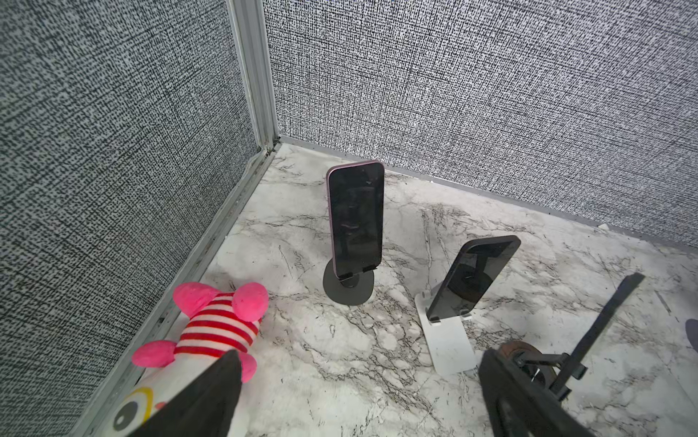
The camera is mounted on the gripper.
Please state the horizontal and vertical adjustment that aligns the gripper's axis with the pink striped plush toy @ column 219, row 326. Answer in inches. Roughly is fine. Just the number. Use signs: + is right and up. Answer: (-6, -5)
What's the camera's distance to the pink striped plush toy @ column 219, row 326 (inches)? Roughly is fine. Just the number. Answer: 11
